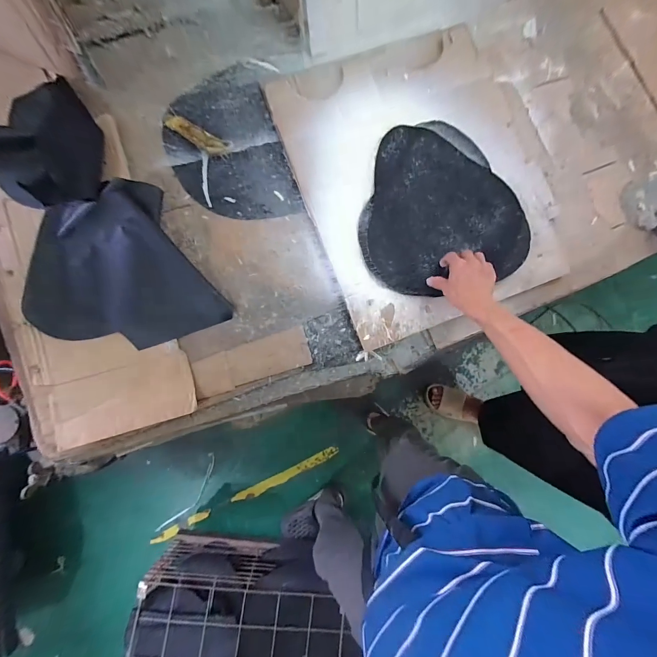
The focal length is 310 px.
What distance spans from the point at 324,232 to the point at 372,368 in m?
0.309

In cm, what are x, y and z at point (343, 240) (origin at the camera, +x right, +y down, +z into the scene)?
(3.1, -18.7, 65.7)

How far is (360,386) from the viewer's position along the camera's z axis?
0.809m

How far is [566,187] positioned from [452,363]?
84.7 centimetres

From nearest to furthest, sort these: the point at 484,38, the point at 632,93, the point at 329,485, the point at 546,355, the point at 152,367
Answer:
the point at 546,355 → the point at 152,367 → the point at 484,38 → the point at 632,93 → the point at 329,485

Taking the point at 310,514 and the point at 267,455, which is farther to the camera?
the point at 267,455

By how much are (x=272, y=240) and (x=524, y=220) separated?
54.7cm

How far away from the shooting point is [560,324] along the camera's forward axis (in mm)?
1436

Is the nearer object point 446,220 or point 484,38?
point 446,220

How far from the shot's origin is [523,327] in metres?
0.457

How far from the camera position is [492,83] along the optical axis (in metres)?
0.736

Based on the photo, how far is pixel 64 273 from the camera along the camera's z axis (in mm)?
569

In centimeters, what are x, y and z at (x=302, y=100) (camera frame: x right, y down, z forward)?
(-5.8, -51.0, 69.4)

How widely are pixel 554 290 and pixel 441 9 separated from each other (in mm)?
712

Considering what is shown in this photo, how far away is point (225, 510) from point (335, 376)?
95.4 centimetres

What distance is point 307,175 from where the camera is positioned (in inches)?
26.67

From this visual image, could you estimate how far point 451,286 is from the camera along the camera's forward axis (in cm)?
57.3

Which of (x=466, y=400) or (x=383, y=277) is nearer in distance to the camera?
(x=383, y=277)

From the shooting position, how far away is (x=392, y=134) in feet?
2.263

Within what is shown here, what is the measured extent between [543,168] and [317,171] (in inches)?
20.42

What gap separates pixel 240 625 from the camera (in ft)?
2.957

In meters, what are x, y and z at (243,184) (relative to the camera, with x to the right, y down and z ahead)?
(-0.181, -0.305, 0.657)

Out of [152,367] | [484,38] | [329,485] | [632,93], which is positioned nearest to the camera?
[152,367]
